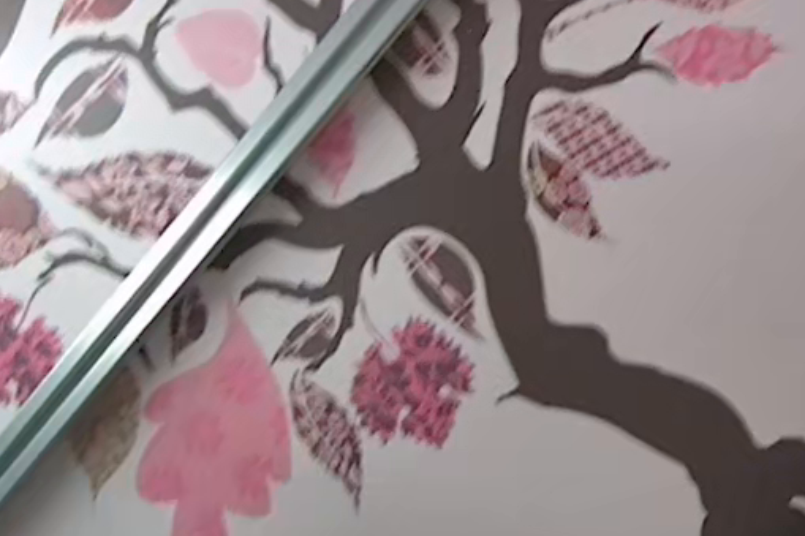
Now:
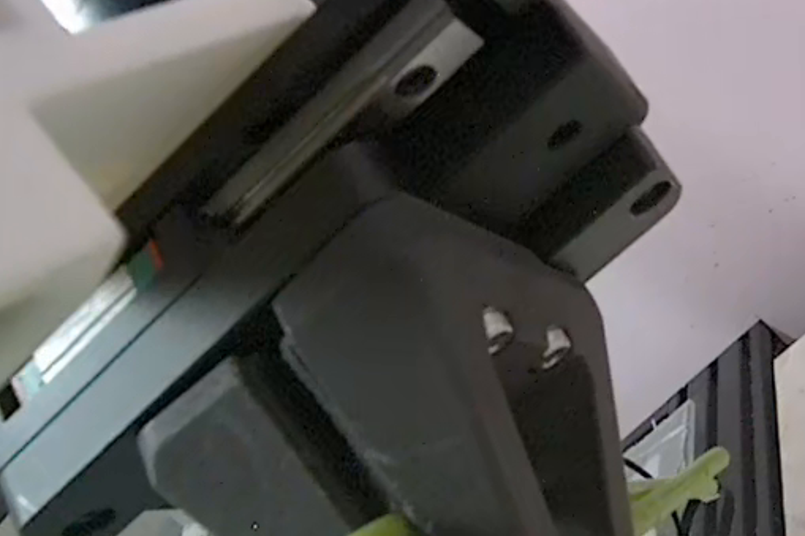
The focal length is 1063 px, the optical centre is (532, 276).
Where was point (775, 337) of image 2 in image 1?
out of view
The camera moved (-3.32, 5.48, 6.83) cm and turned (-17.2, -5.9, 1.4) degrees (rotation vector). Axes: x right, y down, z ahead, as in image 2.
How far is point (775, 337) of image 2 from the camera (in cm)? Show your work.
Same point in image 1: out of view, so can't triangulate
Depth ≈ 74.9 cm
